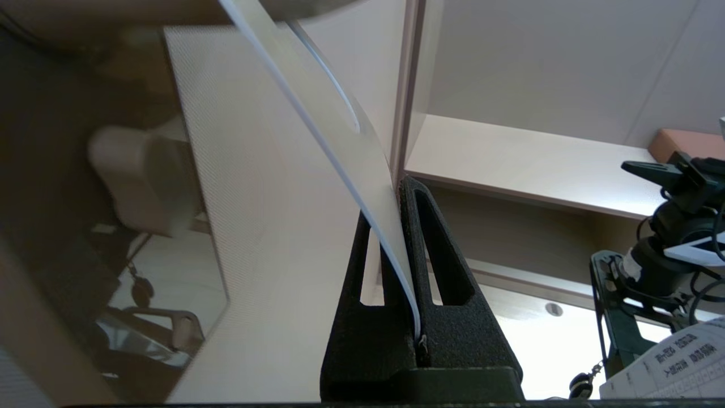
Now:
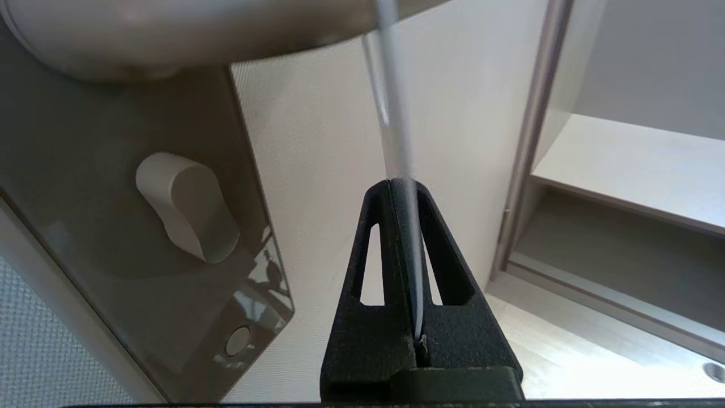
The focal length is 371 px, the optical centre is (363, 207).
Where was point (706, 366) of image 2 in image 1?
[547, 306]
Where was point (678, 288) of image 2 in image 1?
[521, 250]
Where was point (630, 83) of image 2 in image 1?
[467, 87]
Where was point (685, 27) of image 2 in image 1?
[498, 43]
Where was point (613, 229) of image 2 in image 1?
[470, 210]
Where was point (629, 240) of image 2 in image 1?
[482, 217]
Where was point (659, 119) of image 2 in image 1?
[490, 116]
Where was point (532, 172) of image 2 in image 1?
[405, 167]
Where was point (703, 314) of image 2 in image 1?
[539, 267]
